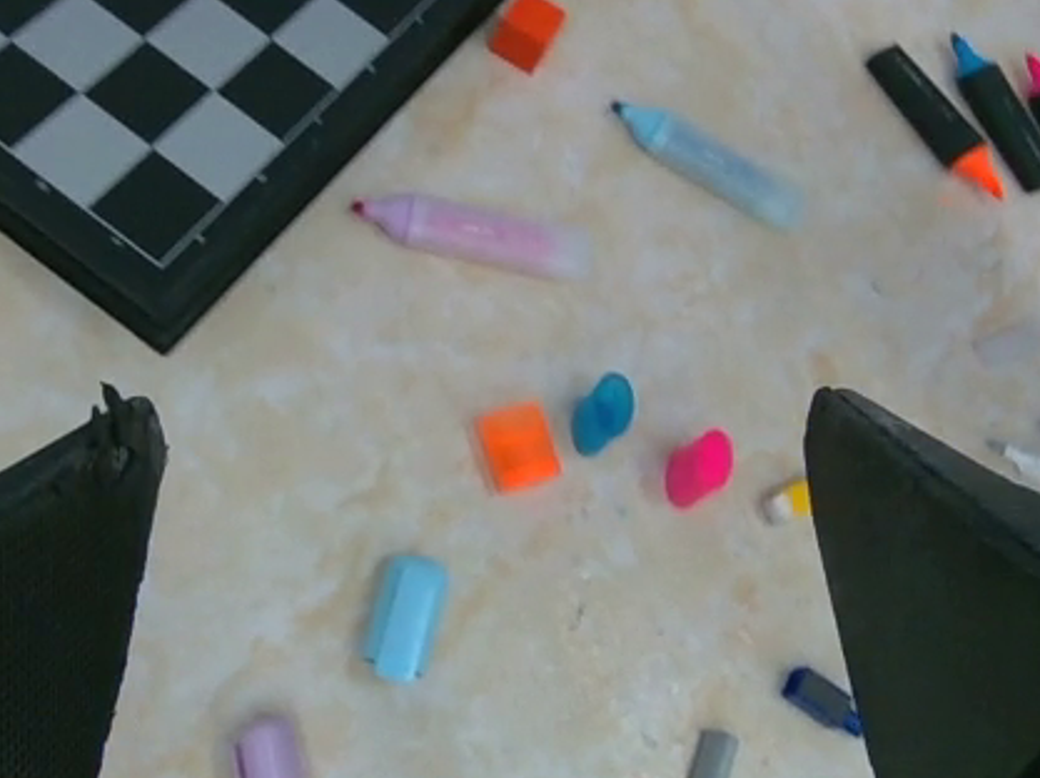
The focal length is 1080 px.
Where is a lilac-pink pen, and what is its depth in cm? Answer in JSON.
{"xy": [447, 228], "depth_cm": 45.8}
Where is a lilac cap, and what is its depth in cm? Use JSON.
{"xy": [273, 761], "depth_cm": 34.9}
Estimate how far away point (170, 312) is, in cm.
38.8
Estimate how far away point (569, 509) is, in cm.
43.3
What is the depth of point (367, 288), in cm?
45.2
